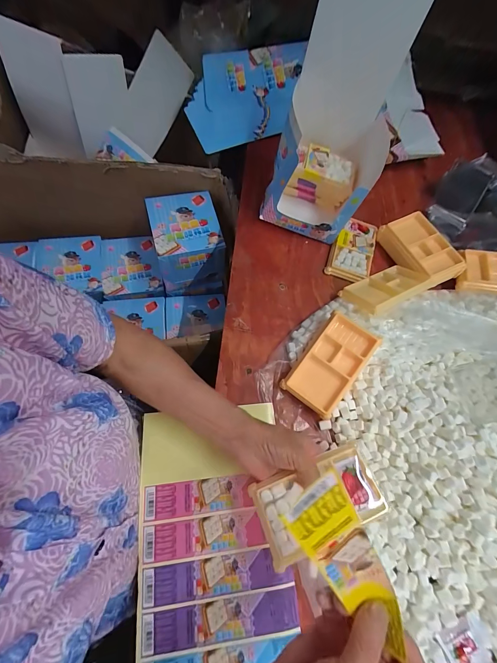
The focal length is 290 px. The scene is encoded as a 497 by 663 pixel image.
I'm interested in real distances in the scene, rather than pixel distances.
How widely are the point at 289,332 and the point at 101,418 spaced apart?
292 mm

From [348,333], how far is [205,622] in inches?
15.01

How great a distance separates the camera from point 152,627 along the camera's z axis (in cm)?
30.6

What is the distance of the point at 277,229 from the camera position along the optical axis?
54.9cm

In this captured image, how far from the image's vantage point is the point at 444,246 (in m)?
0.510

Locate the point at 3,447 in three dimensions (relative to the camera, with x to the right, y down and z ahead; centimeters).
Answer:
(-14.8, 7.0, 17.6)

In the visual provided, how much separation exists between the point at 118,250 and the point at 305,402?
0.619 metres

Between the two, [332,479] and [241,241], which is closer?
[332,479]

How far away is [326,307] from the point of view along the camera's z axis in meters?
0.482

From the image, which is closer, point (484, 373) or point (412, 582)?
point (412, 582)

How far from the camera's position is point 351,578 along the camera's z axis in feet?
0.647

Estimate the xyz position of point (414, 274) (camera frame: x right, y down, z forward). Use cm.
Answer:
(28.2, -9.6, 49.4)

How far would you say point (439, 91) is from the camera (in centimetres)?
77.0

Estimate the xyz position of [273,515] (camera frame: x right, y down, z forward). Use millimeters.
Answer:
(26, 193, 305)

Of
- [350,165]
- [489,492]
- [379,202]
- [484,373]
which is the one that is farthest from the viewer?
[379,202]

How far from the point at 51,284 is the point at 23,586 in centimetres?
21.4

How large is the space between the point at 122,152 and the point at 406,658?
103.2 centimetres

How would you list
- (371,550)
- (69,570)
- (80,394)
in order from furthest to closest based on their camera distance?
(80,394)
(69,570)
(371,550)

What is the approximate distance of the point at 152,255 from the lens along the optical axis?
0.762 m

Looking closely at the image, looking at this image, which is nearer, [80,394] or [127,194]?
[80,394]

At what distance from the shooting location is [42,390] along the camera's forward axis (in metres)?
0.205

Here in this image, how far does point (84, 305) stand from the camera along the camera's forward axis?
0.278 m

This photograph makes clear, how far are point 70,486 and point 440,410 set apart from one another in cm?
42.8
